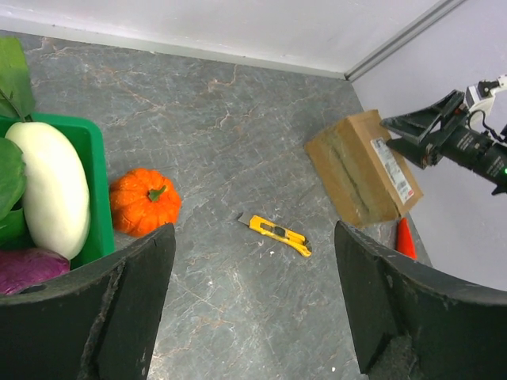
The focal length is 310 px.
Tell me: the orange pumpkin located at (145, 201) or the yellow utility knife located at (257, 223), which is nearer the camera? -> orange pumpkin
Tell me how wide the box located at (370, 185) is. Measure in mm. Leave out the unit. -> 162
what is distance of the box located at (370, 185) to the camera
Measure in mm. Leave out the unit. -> 558
